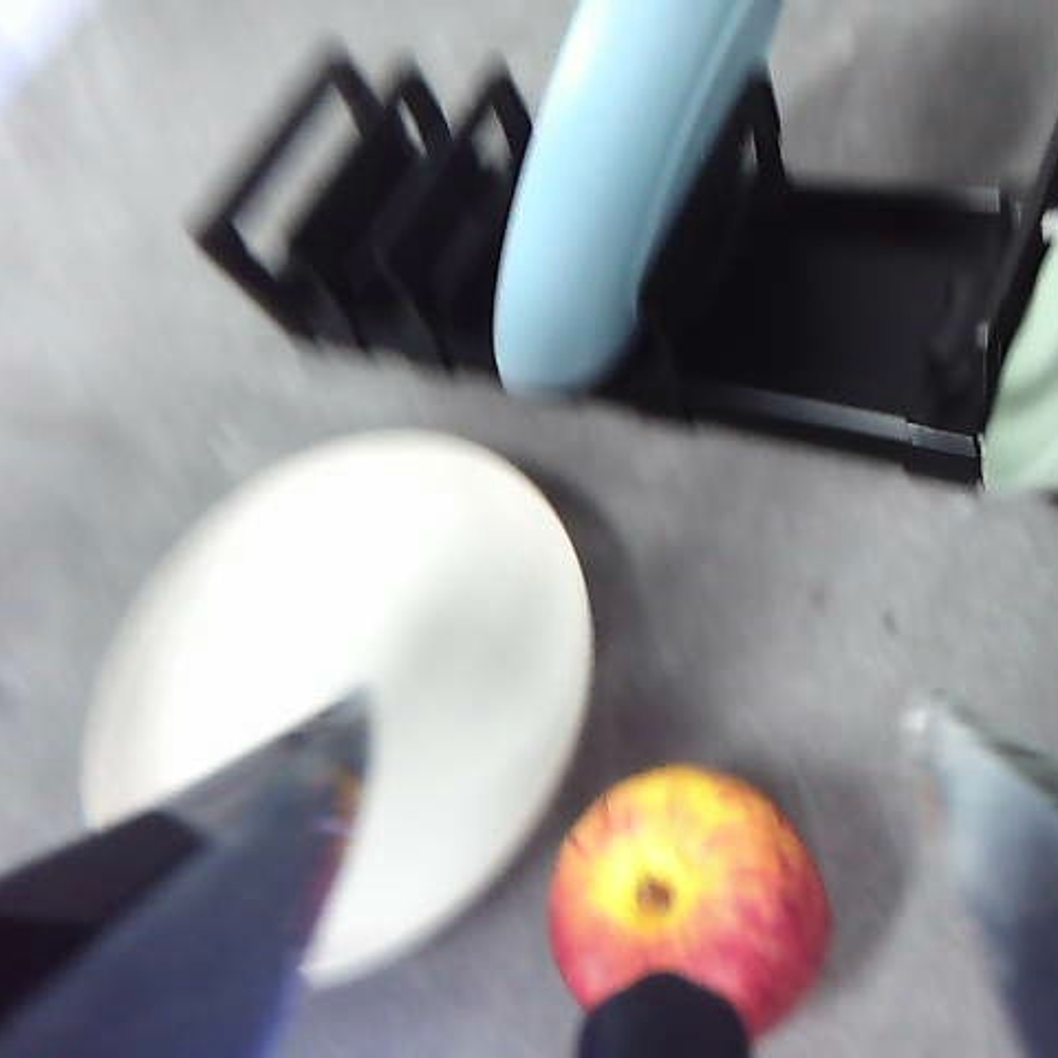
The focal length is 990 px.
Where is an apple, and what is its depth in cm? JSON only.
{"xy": [691, 887], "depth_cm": 24.2}
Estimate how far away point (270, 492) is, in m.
0.41
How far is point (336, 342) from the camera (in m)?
0.46
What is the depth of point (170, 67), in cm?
65.2
